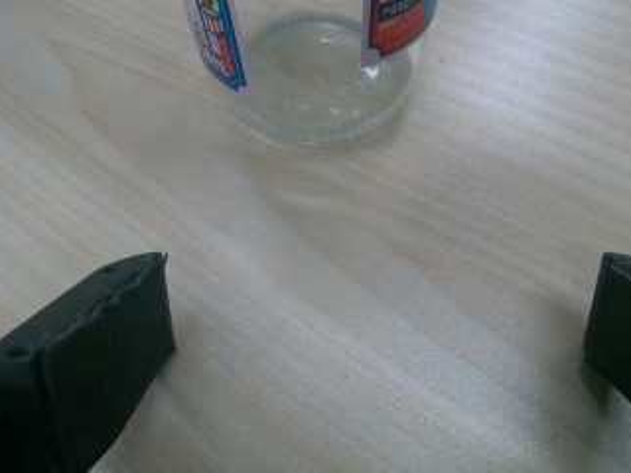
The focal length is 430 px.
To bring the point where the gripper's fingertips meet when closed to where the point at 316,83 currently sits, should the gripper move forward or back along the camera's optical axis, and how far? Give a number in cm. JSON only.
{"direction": "forward", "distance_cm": 2.3}

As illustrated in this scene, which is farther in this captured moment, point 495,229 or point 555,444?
point 495,229

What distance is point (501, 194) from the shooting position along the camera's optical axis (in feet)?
0.381

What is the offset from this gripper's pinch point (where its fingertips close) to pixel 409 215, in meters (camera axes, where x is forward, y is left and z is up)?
(0.003, -0.011, 0.012)

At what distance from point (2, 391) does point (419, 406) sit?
0.075 m

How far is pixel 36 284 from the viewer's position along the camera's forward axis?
111mm

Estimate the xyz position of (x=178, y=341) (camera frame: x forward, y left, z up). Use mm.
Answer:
(102, 32, -25)

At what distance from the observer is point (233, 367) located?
9.9 centimetres

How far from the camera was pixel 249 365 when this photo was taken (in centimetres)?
9.9

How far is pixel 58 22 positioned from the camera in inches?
6.06

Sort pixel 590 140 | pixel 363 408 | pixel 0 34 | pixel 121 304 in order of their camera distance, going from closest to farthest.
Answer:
pixel 121 304 → pixel 363 408 → pixel 590 140 → pixel 0 34

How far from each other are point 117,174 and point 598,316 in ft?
0.405

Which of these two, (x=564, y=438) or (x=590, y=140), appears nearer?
(x=564, y=438)

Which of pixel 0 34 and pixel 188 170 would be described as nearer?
pixel 188 170

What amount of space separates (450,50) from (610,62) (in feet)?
0.173

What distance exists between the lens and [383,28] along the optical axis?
0.090 meters

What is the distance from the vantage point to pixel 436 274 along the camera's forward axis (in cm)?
10.7

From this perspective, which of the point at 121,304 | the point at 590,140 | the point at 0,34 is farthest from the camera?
the point at 0,34

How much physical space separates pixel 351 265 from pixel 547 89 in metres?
0.087

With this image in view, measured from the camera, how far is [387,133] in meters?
0.127

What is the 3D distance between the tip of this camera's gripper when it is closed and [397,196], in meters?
0.020

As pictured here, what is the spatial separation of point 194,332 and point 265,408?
25mm

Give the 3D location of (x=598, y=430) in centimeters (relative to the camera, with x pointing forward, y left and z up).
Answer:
(8.9, -6.1, -4.2)

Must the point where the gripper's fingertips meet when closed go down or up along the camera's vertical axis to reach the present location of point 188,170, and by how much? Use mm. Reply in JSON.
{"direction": "up", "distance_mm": 25}

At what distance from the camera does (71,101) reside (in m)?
0.137

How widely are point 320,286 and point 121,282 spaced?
0.048m

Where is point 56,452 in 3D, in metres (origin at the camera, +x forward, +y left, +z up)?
(0.058, 0.034, -0.029)
